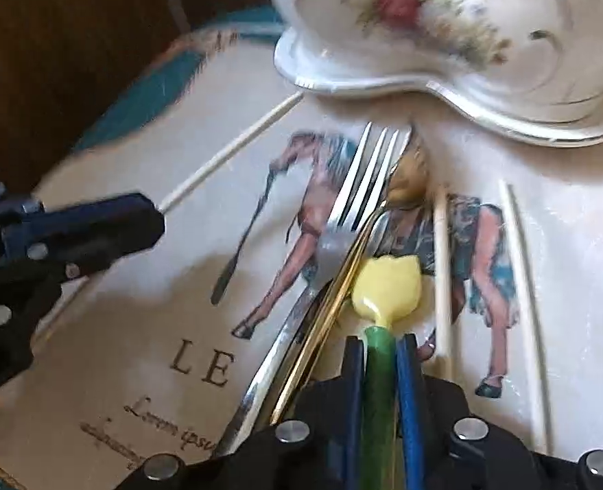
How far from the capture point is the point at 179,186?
20.6 centimetres

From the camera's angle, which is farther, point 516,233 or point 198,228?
point 198,228

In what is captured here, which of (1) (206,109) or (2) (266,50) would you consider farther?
(2) (266,50)

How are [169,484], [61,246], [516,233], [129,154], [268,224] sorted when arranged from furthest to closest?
1. [129,154]
2. [268,224]
3. [516,233]
4. [61,246]
5. [169,484]

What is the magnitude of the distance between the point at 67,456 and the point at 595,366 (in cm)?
19.9

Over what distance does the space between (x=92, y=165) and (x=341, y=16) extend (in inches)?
6.77

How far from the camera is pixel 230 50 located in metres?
0.268

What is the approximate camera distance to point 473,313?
13.3 cm

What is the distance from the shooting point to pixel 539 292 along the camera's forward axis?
0.427 feet

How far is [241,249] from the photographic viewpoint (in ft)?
0.570

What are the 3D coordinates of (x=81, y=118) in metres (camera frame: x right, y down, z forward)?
(-0.259, -0.142, 0.426)

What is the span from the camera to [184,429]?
0.134m

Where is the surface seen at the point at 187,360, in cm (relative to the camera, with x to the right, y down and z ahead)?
(-4.3, 4.2, 15.0)

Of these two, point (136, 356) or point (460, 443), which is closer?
point (460, 443)

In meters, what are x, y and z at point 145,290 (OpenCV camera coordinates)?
(-0.068, 0.019, 0.174)

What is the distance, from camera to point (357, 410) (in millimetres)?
89

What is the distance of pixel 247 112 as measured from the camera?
227mm

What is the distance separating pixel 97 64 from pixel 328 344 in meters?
0.452

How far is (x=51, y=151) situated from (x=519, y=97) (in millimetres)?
446

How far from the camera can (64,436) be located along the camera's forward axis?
5.59 inches

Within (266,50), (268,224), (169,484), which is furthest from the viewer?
(266,50)

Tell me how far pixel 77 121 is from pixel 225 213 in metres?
0.347

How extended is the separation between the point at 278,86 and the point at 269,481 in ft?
0.704
